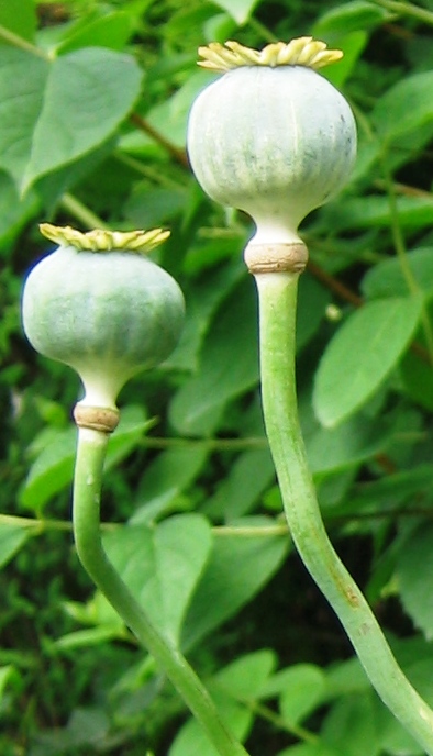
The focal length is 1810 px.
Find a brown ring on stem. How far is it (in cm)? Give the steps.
Pixel: (276, 257)
Opposite edges: (244, 258), (307, 256)
Size in the image = sqrt((307 - 244)^2 + (258 - 256)^2) = 63 px
Physical size ≈ 1.6 cm
Depth = focal length * physical size / size in the image = 1810 * 1.6 / 63 = 46.0 cm
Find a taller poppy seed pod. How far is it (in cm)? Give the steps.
Pixel: (270, 134)
Opposite edges: (266, 46), (279, 242)
Size in the image = sqrt((279 - 266)^2 + (242 - 46)^2) = 196 px
Physical size ≈ 5.0 cm
Depth = focal length * physical size / size in the image = 1810 * 5.0 / 196 = 46.2 cm
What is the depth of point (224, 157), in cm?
45.8
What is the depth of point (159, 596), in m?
0.676
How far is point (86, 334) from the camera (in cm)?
48.1
